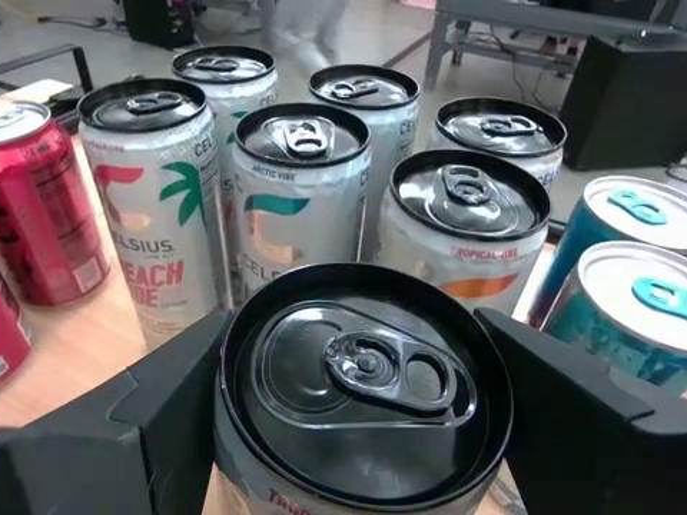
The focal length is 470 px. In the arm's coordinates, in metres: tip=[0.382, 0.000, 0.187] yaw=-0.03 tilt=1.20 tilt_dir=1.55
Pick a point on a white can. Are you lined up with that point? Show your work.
White can: at (467, 205)
Where the gripper would land if lowered vertically: (364, 332)
Offset right in the picture ≈ 0.037 m
Offset up in the picture ≈ 0.057 m
Picture right, in the arm's axes = (cos(yaw), sin(yaw)) = (cos(-0.03), sin(-0.03)) = (1.000, -0.030)
Picture up, in the arm's axes = (-sin(yaw), cos(yaw)) = (0.030, 1.000)
Move = offset right × picture right + offset up × picture up = 0.037 × (1.000, -0.030) + 0.057 × (0.030, 1.000) = (0.039, 0.056) m
Target = tip + move = (0.382, 0.000) + (0.039, 0.056) = (0.421, 0.056) m
Distance to move = √(0.039² + 0.056²) = 0.068 m
Lined up (within 0.02 m)? 0.068 ≥ 0.02, so no
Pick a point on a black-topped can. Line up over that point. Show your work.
Black-topped can: at (365, 402)
Where the gripper would land if lowered vertically: (364, 332)
Offset right in the picture ≈ -0.002 m
Offset up in the picture ≈ -0.025 m
Picture right, in the arm's axes = (cos(yaw), sin(yaw)) = (cos(-0.03), sin(-0.03)) = (1.000, -0.030)
Picture up, in the arm's axes = (-sin(yaw), cos(yaw)) = (0.030, 1.000)
Move = offset right × picture right + offset up × picture up = -0.002 × (1.000, -0.030) + (-0.025) × (0.030, 1.000) = (-0.003, -0.025) m
Target = tip + move = (0.382, 0.000) + (-0.003, -0.025) = (0.379, -0.025) m
Distance to move = √((-0.003)² + (-0.025)²) = 0.025 m
Lined up to begin with (within 0.02 m)? 0.025 ≥ 0.02, so no
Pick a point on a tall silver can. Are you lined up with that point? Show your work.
Tall silver can: at (301, 155)
Where the gripper would land if lowered vertically: (364, 332)
Offset right in the picture ≈ -0.019 m
Offset up in the picture ≈ 0.086 m
Picture right, in the arm's axes = (cos(yaw), sin(yaw)) = (cos(-0.03), sin(-0.03)) = (1.000, -0.030)
Picture up, in the arm's axes = (-sin(yaw), cos(yaw)) = (0.030, 1.000)
Move = offset right × picture right + offset up × picture up = -0.019 × (1.000, -0.030) + 0.086 × (0.030, 1.000) = (-0.016, 0.087) m
Target = tip + move = (0.382, 0.000) + (-0.016, 0.087) = (0.366, 0.087) m
Distance to move = √((-0.016)² + 0.087²) = 0.088 m
Lined up (within 0.02 m)? 0.088 ≥ 0.02, so no
